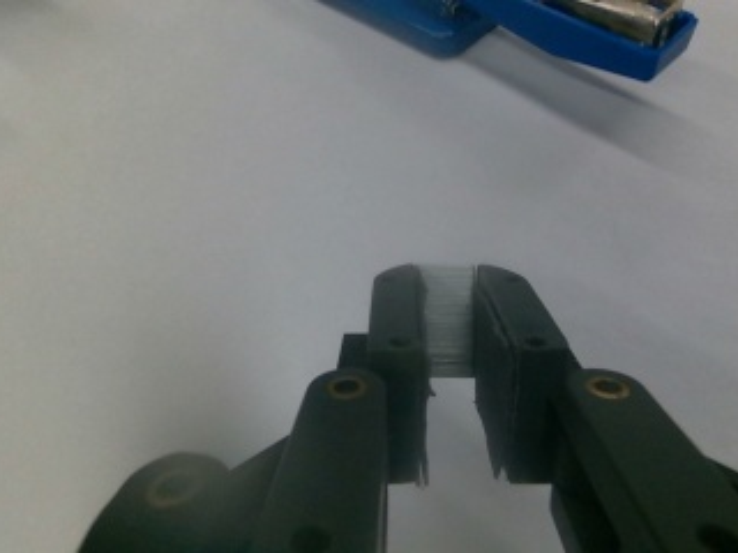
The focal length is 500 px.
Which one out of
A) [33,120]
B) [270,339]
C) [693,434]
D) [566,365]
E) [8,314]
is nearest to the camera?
[566,365]

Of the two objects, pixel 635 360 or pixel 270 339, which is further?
pixel 270 339

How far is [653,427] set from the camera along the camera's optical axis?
59 mm

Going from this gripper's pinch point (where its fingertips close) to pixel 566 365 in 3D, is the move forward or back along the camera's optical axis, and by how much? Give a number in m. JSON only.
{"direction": "back", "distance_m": 0.040}

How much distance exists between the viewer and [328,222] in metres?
0.186

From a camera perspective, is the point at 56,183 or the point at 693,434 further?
the point at 56,183

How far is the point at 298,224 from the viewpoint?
0.617 feet

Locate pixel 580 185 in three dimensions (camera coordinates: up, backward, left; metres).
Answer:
(0.032, -0.171, -0.074)

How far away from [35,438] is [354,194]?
0.442ft

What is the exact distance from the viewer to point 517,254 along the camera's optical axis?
164 mm

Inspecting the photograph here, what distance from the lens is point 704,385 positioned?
13.3 centimetres

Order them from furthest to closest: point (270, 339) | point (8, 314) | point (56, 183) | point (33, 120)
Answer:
1. point (33, 120)
2. point (56, 183)
3. point (8, 314)
4. point (270, 339)

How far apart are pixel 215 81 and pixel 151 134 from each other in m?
0.039

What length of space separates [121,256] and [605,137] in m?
0.188

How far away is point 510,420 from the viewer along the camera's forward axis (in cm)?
7.4

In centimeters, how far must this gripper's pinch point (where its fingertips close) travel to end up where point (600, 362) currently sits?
6.3

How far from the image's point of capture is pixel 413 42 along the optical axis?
22.2cm

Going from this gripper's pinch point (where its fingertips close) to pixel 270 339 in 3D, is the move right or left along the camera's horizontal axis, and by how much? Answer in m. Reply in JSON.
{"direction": "left", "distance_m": 0.048}

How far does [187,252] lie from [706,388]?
17.7cm

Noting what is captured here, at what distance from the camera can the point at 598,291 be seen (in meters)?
0.152

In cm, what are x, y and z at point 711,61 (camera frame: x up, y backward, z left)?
(8.4, -18.6, -13.4)

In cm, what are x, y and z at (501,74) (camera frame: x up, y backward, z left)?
(8.4, -20.4, -5.5)

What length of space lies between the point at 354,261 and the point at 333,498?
0.127 meters

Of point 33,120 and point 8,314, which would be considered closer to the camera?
point 8,314

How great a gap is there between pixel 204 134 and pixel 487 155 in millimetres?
123

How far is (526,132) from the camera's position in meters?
0.187

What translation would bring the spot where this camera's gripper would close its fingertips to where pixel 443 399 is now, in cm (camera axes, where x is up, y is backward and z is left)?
(-3.0, -3.5, -0.6)
